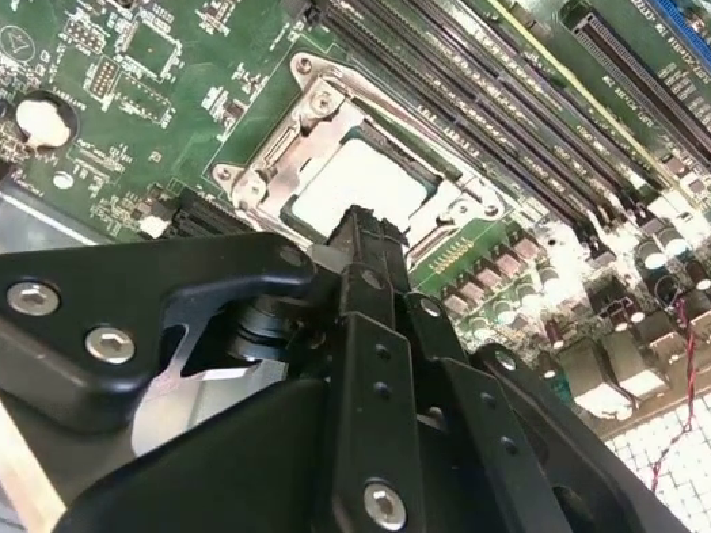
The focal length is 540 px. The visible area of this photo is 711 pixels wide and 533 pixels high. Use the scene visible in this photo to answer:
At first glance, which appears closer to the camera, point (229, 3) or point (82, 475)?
point (82, 475)

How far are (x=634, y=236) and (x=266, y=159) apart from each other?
14.2cm

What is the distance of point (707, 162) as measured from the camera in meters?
0.194

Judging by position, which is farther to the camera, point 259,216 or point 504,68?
point 259,216

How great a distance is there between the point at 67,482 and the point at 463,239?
19.2cm

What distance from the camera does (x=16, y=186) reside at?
0.221m

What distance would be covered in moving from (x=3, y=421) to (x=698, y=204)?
0.783 ft

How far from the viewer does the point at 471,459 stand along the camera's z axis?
80 millimetres

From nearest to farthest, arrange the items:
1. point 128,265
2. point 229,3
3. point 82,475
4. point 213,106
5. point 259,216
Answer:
point 82,475
point 128,265
point 229,3
point 213,106
point 259,216

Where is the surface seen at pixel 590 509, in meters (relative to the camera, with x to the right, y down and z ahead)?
(0.040, 0.041, 0.092)

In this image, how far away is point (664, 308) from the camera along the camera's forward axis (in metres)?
0.249

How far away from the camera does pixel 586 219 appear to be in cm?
21.9

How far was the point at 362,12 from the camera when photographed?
0.561 feet

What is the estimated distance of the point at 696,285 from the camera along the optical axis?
228 mm

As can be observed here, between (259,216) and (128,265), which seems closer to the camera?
(128,265)

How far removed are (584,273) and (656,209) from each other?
4.3 centimetres

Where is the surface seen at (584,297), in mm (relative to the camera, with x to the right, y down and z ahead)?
(104, 14, 250)

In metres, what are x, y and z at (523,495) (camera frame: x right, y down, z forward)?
(0.022, 0.031, 0.073)

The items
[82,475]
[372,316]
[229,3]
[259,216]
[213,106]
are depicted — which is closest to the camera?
[82,475]

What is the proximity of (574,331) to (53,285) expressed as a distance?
0.789 feet

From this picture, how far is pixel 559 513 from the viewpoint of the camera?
74 millimetres

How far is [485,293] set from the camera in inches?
9.84
